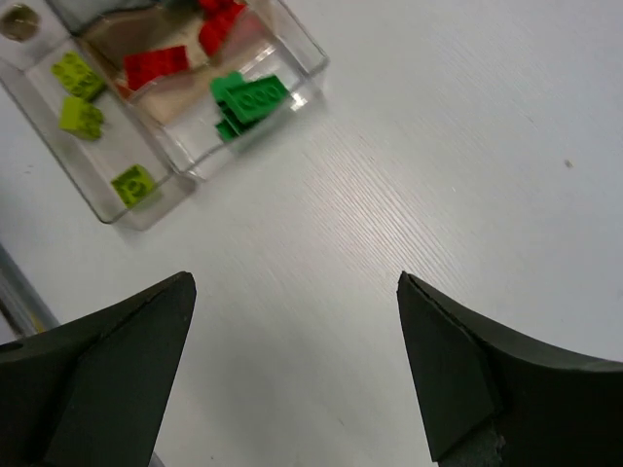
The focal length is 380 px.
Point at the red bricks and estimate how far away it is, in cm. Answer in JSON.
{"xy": [156, 66], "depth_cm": 36.9}
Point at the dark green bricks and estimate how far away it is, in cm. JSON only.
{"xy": [251, 97], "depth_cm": 33.3}
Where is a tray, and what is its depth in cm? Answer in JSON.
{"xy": [310, 51], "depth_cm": 36.6}
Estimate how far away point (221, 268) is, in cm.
37.2
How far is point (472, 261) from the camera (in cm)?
35.8
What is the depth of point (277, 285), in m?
0.367
